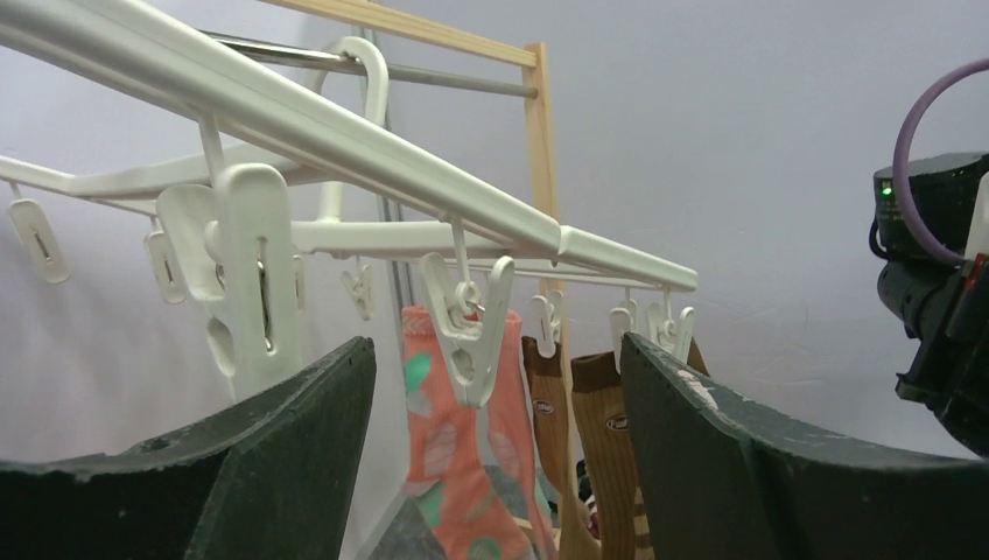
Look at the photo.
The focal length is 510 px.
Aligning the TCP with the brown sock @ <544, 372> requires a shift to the right.
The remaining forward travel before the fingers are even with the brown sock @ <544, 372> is 132 millimeters.
